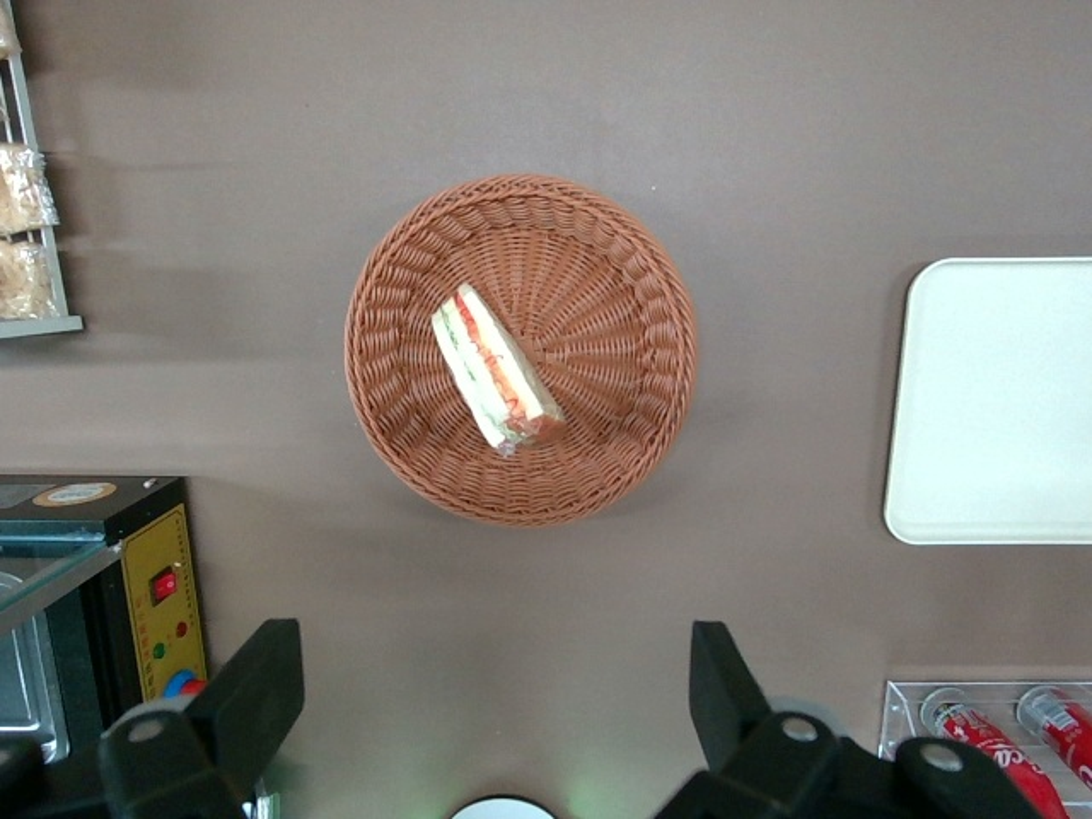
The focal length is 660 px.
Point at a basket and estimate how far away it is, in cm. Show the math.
Position in the image: (589, 294)
Edge pixels: (347, 350), (695, 350)
Span in pixels = 695 - 347 = 348 px
Actual span ≈ 28.8 cm
Depth = focal length × actual span / span in pixels = 660 × 28.8 / 348 = 54.6 cm
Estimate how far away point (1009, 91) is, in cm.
54.4
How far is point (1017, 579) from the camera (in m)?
0.643
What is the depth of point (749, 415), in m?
0.612
